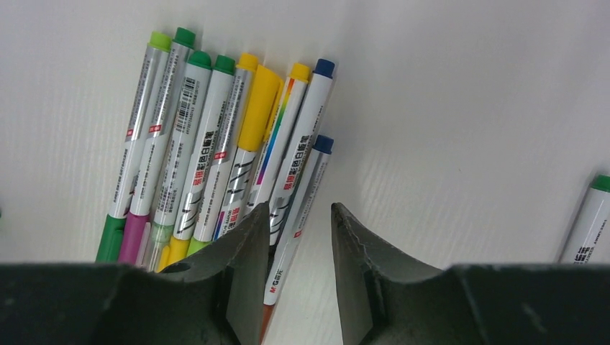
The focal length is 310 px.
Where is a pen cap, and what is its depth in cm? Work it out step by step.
Pixel: (265, 83)
Endpoints: (248, 151), (269, 70)
Apparent size = sqrt((269 - 248)^2 + (151 - 70)^2) = 84 px
Real size ≈ 4.2 cm
Distance = focal length * real size / apparent size = 310 * 4.2 / 84 = 15.5 cm
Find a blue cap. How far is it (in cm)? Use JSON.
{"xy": [324, 66], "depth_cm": 15.3}
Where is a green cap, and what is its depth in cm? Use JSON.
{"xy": [185, 36], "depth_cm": 15.3}
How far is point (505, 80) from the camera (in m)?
0.16
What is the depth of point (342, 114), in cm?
16.4
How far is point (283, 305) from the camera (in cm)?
18.9
